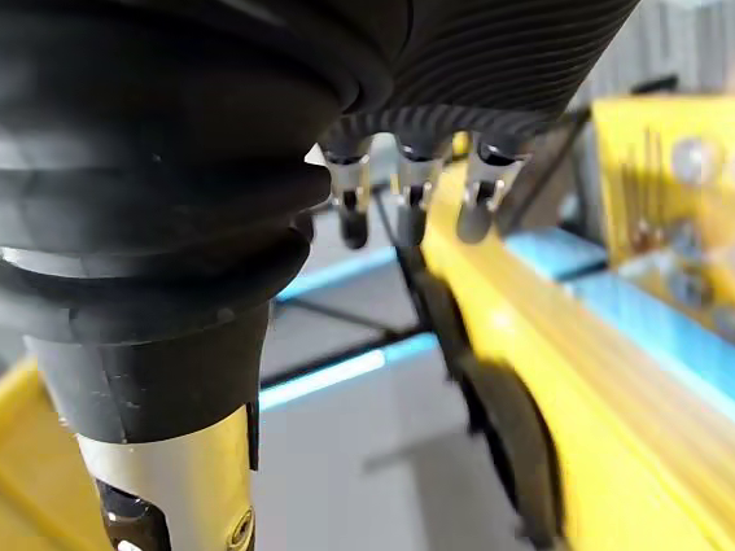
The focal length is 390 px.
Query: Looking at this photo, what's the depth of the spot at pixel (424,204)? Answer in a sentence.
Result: Relative to the camera, the spot at pixel (424,204) sits at a depth of 0.151 meters.
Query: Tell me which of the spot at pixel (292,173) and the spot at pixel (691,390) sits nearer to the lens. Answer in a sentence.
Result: Measured from the camera, the closer of the spot at pixel (292,173) and the spot at pixel (691,390) is the spot at pixel (292,173).
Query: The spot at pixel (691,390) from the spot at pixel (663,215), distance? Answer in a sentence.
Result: From the spot at pixel (691,390) to the spot at pixel (663,215) it is 0.704 meters.
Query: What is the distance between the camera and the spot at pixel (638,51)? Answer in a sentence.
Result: The camera is separated from the spot at pixel (638,51) by 0.951 meters.
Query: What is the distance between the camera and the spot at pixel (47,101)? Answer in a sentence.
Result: Seen from the camera, the spot at pixel (47,101) lies at a depth of 0.041 meters.
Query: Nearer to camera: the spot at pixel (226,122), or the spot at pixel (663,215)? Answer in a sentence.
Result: Comparing the spot at pixel (226,122) and the spot at pixel (663,215), the smaller distance from the camera belongs to the spot at pixel (226,122).
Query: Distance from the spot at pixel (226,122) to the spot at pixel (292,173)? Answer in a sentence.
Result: A string stretched from the spot at pixel (292,173) to the spot at pixel (226,122) would measure 0.014 meters.
